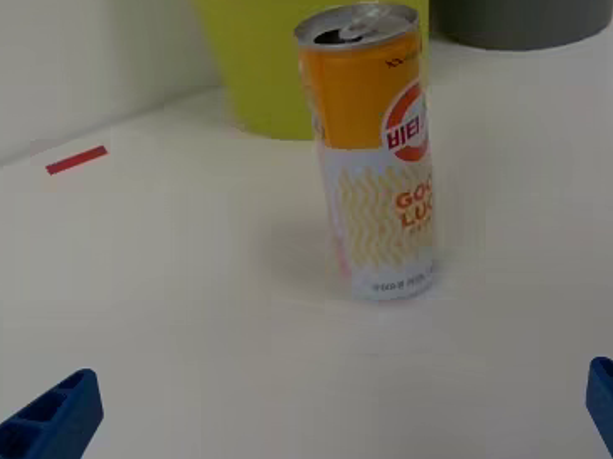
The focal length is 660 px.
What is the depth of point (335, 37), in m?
0.269
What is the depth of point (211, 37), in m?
0.471
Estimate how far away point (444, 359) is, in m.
0.285
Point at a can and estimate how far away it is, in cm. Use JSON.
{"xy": [370, 149], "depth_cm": 27.4}
